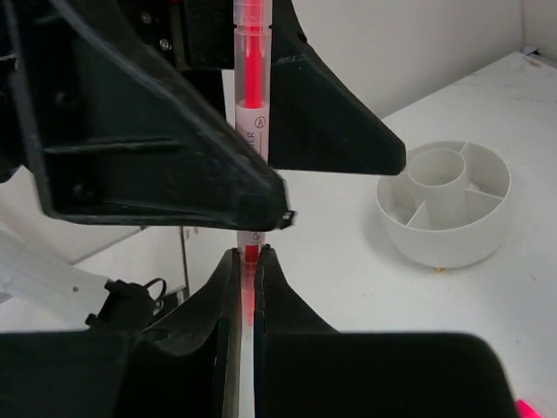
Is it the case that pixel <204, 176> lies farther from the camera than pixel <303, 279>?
no
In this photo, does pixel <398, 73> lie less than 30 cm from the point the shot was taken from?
no
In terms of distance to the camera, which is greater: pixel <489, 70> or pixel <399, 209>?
pixel <489, 70>
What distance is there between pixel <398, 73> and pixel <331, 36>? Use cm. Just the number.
15.6
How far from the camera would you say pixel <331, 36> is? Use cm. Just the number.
67.8
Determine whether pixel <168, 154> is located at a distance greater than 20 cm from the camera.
no
